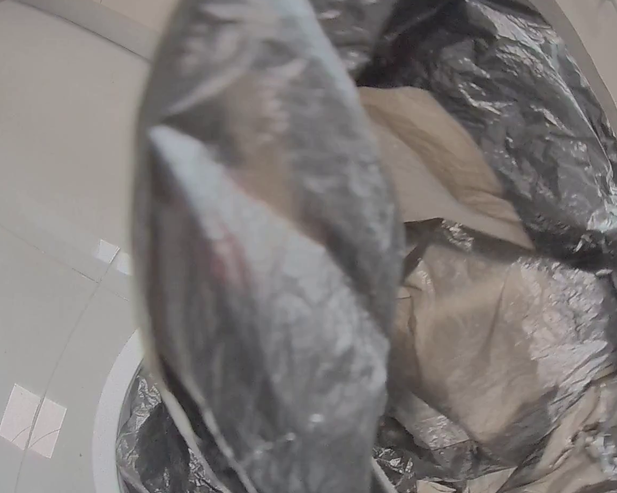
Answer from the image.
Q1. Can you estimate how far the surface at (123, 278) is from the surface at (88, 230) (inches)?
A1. Looks like 3.4 inches.

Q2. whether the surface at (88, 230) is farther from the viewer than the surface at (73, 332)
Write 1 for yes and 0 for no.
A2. 1

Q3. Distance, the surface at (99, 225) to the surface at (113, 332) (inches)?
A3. Roughly 6.1 inches in a straight line.

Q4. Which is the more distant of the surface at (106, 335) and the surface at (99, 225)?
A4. I think the surface at (99, 225).

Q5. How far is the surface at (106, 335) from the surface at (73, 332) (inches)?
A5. I get 1.7 inches.

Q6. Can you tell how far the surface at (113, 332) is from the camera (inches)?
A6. Roughly 11.8 inches from the viewpoint.

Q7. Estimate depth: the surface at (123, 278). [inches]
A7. Depth: 13.2 inches.

